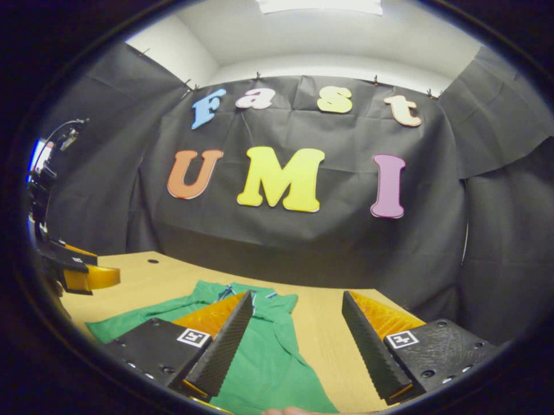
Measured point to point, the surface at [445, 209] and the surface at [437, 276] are 0.34 m apart.
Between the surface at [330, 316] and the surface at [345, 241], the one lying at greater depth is the surface at [345, 241].
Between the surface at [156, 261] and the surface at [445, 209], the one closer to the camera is the surface at [445, 209].
